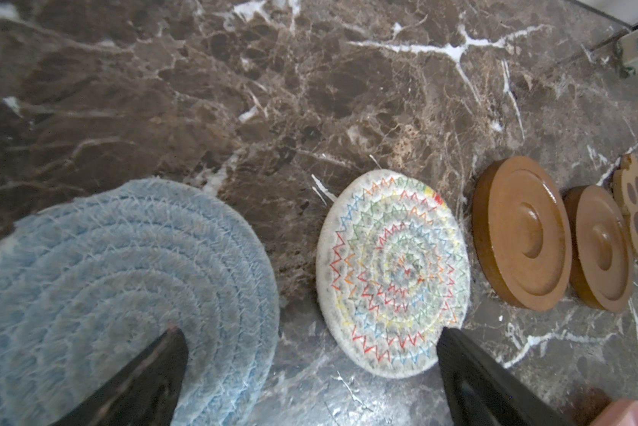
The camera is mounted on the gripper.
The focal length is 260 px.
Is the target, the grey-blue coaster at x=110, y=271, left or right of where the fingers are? Left, no doubt.
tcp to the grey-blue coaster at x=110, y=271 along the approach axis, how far I'd say 13 mm.
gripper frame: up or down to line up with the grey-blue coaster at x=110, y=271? Move up.
